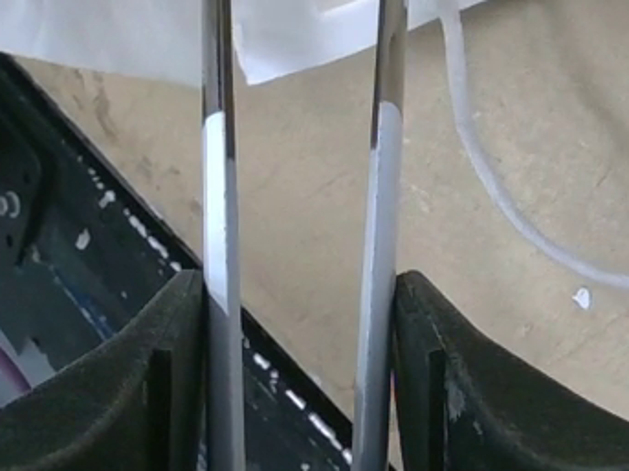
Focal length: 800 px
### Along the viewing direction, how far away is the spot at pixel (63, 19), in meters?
0.189 meters

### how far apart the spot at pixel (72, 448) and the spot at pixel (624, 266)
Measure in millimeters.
182 millimeters

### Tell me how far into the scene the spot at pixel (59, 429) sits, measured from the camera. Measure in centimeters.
7.7 centimeters

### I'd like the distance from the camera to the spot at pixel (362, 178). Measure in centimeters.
26.8 centimeters

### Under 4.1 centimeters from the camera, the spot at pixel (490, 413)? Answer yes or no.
no

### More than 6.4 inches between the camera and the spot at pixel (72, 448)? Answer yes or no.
no

